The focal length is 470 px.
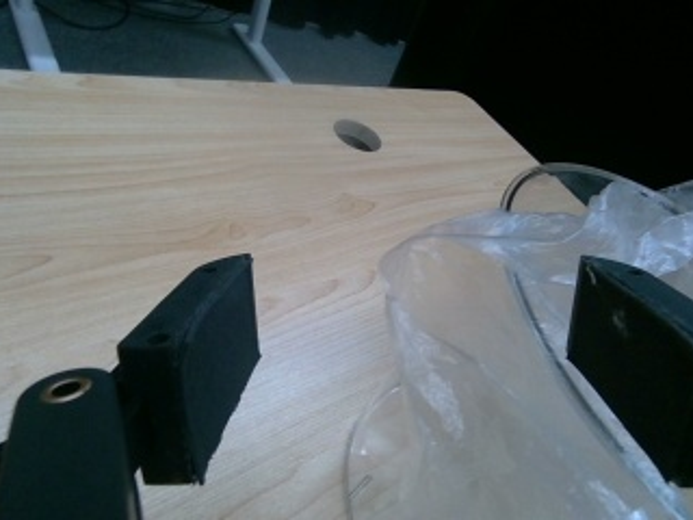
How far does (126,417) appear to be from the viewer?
0.067 meters

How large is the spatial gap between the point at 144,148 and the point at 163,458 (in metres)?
0.305

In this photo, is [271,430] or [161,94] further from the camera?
[161,94]

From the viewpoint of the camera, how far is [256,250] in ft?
1.018

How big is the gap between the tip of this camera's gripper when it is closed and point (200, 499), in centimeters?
15.6

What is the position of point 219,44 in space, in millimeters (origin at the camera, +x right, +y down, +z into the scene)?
(-485, -828, 1812)

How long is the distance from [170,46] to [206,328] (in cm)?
186.3

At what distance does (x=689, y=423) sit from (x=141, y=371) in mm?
81

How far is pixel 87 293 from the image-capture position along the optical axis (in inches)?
9.74

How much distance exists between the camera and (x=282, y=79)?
176.9 cm

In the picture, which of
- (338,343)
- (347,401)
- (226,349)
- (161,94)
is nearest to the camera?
(226,349)

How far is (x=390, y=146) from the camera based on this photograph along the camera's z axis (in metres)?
0.467

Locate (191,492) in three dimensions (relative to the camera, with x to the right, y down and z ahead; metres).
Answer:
(-0.067, 0.101, 0.205)

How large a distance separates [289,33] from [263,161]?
2.023 metres

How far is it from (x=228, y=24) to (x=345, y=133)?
70.36 inches

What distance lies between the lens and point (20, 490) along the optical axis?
0.158 ft

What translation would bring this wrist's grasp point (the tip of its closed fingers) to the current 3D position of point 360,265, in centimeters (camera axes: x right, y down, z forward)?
(-0.5, -0.3, 22.5)

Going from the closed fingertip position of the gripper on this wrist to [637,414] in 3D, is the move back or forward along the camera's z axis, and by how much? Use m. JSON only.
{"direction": "back", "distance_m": 0.033}

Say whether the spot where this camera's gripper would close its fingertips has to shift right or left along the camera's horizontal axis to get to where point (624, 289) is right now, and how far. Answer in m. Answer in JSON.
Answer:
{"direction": "right", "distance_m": 0.035}

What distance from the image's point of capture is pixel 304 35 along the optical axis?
2.187 metres

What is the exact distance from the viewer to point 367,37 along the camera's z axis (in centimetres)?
250.9

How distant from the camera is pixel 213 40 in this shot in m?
1.818

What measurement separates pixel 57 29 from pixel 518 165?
1576mm

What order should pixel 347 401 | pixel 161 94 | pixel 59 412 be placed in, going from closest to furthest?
1. pixel 59 412
2. pixel 347 401
3. pixel 161 94

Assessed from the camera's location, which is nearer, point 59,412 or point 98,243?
point 59,412

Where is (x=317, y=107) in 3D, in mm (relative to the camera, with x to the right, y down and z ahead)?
(-28, -151, 464)
